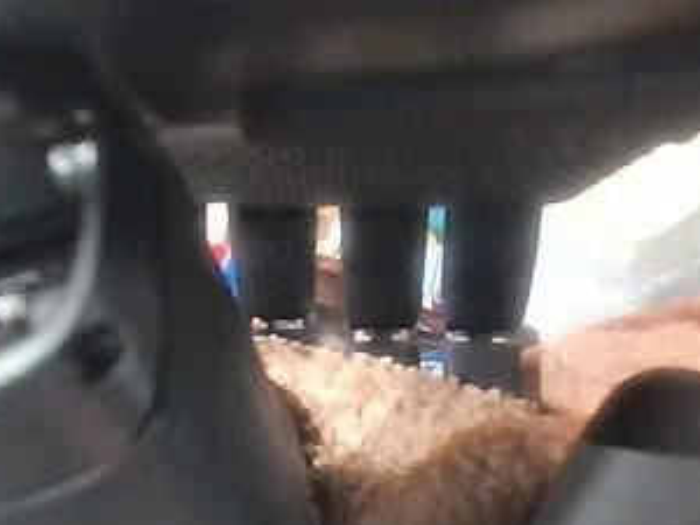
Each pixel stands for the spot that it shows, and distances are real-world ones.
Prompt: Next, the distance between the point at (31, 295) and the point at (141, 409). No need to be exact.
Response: around 14 mm

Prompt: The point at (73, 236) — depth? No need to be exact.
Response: around 56 mm

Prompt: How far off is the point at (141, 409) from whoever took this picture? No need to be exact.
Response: around 61 mm

